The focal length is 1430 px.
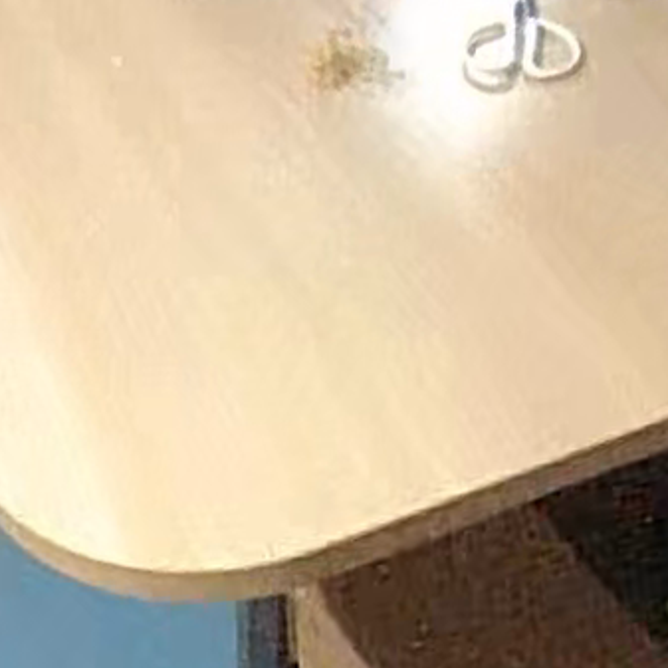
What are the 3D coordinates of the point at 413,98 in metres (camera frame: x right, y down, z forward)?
(0.054, -0.160, 0.967)

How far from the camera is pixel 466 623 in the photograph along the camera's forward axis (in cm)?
102.9

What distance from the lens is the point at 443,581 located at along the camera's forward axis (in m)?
1.024

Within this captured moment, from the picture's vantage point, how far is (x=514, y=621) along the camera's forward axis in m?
1.020

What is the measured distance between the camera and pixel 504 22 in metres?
1.020

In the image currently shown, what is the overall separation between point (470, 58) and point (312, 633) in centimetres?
43.1

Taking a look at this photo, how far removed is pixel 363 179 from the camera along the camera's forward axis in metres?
0.954

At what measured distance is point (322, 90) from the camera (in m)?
0.949

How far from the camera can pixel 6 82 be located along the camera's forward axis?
3.759ft

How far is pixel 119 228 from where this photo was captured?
1.110m

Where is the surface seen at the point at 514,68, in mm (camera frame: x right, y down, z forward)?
(123, -181, 970)

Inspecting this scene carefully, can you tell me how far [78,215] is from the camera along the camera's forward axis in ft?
3.715

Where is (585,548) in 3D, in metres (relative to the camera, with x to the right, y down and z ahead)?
(0.173, 0.147, 1.002)

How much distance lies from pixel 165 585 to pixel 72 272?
49.4 cm
